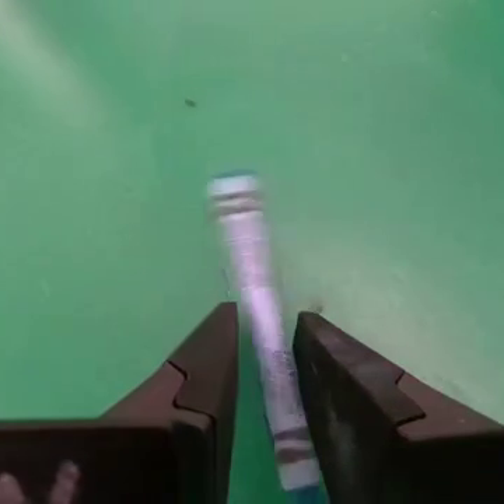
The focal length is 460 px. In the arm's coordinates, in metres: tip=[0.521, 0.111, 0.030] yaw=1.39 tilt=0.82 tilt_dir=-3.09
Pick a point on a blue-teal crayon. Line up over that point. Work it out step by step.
Blue-teal crayon: pixel (251, 266)
Where the gripper would land: (279, 330)
Gap right in the image ≈ -0.006 m
Gap up in the image ≈ 0.016 m
Image right, in the arm's axes = (cos(yaw), sin(yaw)) = (cos(1.39), sin(1.39)) = (0.180, 0.984)
Image up, in the arm's axes = (-sin(yaw), cos(yaw)) = (-0.984, 0.180)
Move = gap right · image right + gap up · image up = -0.006 · (0.180, 0.984) + 0.016 · (-0.984, 0.180) = (-0.017, -0.003) m
Goal = tip + move = (0.521, 0.111) + (-0.017, -0.003) = (0.504, 0.108) m
Length of the move = √((-0.017)² + (-0.003)²) = 0.017 m
Lined up before the move (within 0.02 m)? 0.017 < 0.02, so yes
